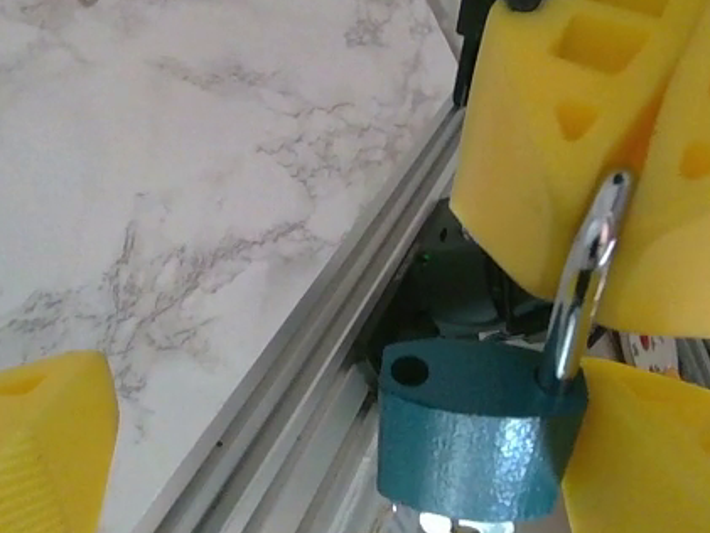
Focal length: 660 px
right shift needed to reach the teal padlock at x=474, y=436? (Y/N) Y
